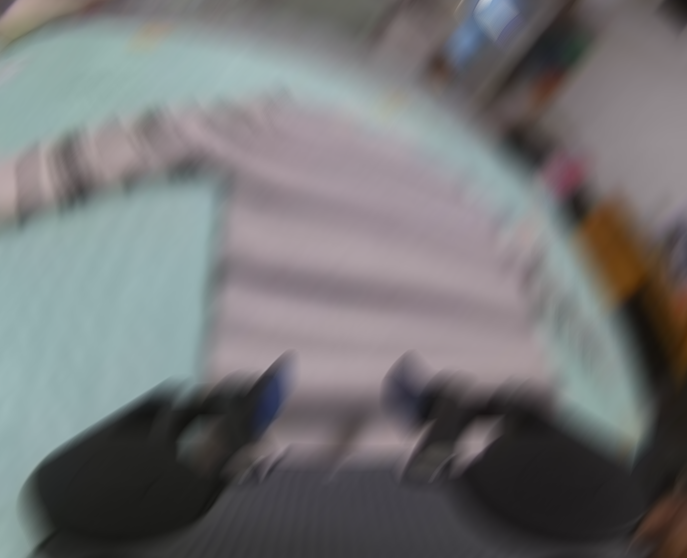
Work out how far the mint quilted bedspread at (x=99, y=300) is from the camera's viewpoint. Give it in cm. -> 16.0
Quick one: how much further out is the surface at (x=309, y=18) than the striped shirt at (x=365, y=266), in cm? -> 127.6
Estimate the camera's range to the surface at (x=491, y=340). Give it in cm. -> 28.4
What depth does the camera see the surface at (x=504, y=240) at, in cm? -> 43.4
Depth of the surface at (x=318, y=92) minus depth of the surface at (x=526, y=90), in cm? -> -145.4
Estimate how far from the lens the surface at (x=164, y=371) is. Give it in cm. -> 15.9
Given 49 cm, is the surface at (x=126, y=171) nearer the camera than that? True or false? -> True
